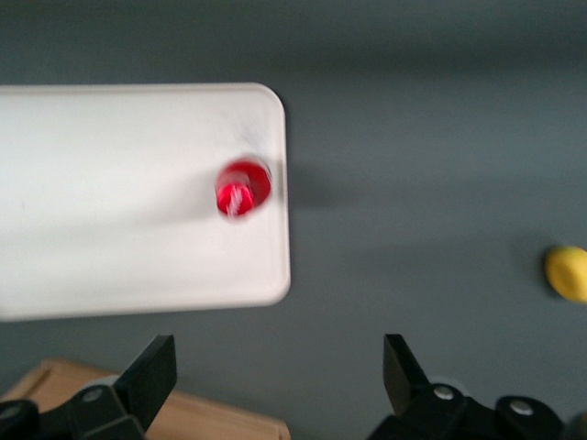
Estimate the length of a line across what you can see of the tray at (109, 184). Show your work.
Physical size ~ 27.2 cm
Edge pixels: (142, 85), (145, 312)
Apparent size = sqrt((145 - 142)**2 + (312 - 85)**2) = 227 px
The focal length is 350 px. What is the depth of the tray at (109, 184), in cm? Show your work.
Distance = focal length * physical size / apparent size = 350 * 27.2 / 227 = 41.9 cm
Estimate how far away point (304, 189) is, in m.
0.433
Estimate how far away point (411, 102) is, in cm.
42.2
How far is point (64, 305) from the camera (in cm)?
43.3
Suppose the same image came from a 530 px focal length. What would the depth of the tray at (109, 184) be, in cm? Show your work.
Distance = focal length * physical size / apparent size = 530 * 27.2 / 227 = 63.5 cm
